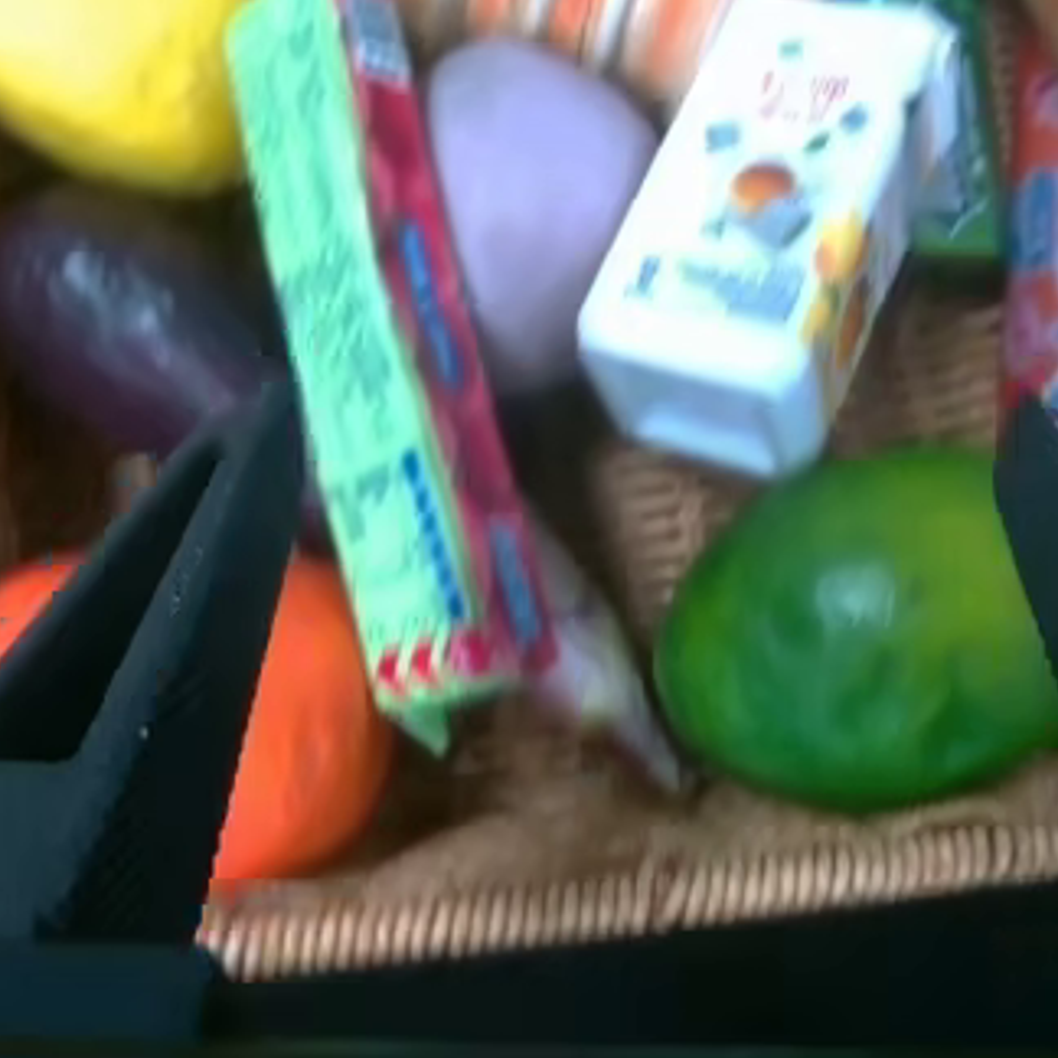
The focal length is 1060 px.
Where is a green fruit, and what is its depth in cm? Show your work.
Position in the image: (853, 680)
Edges: (794, 481), (894, 809)
Size in the image = √((894 − 794)² + (809 − 481)²) = 343 px
Physical size ≈ 5.8 cm
Depth = focal length × physical size / size in the image = 1060 × 5.8 / 343 = 17.9 cm
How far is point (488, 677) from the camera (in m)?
0.17
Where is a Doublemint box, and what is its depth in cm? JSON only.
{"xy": [413, 462], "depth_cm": 16.9}
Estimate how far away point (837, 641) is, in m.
0.17
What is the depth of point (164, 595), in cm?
10.0
